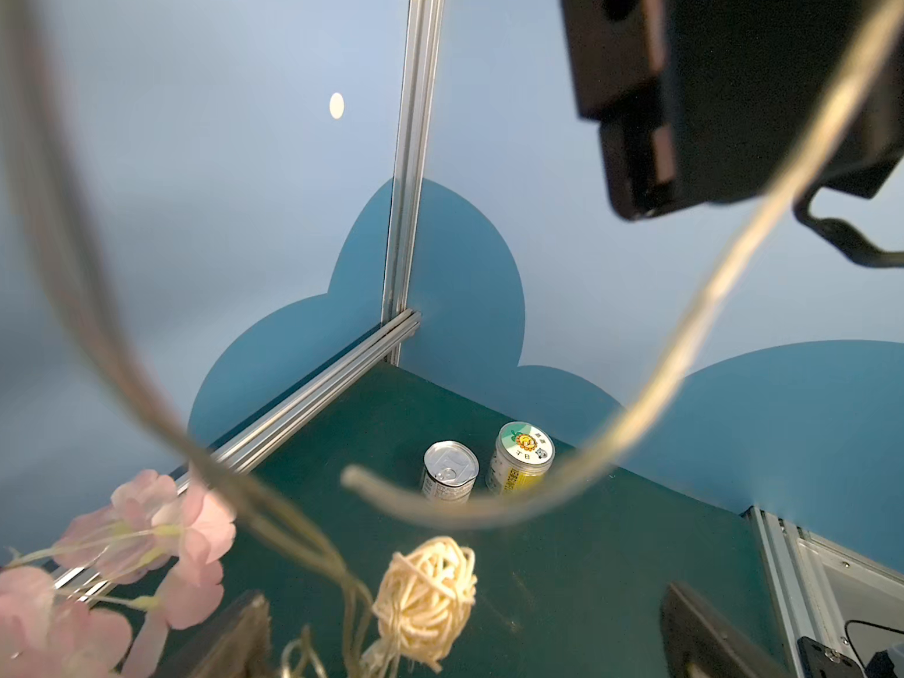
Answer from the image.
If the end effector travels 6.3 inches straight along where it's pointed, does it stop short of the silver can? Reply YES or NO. YES
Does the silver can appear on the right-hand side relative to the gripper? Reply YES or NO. NO
